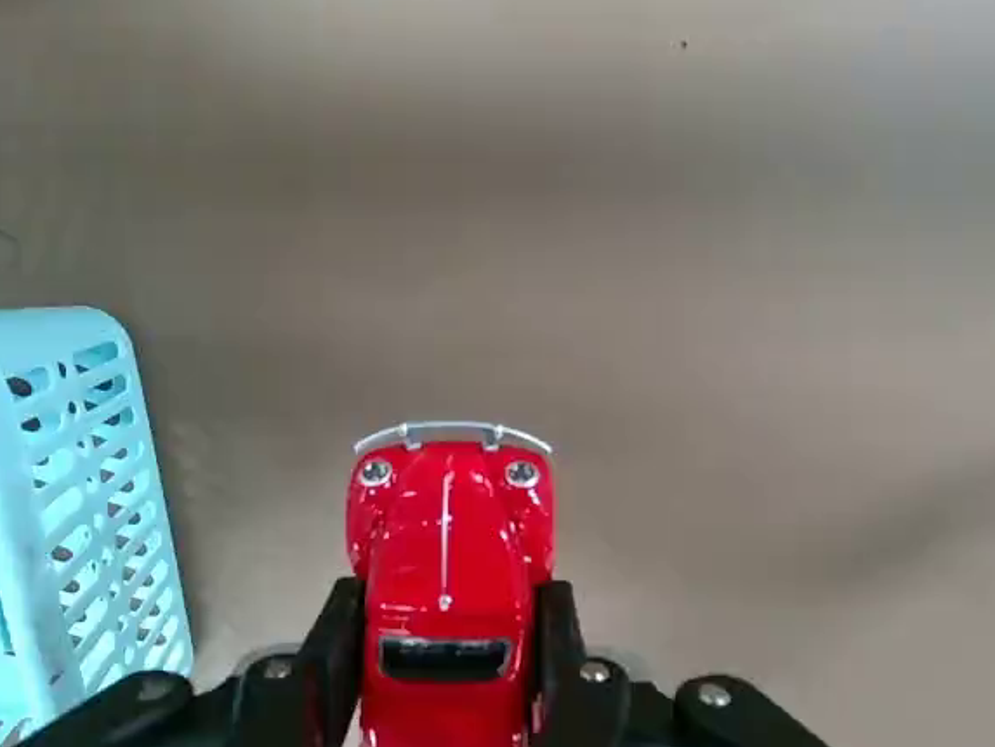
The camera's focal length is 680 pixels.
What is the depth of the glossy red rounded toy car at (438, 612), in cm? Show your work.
True size ≈ 3.2 cm
Edge pixels: (367, 612), (533, 612)
Size in pixels = 533 - 367 = 166 px
Distance = focal length * true size / size in pixels = 680 * 3.2 / 166 = 13.1 cm
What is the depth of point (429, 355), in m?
0.404
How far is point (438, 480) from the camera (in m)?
0.143
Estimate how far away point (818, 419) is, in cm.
42.3
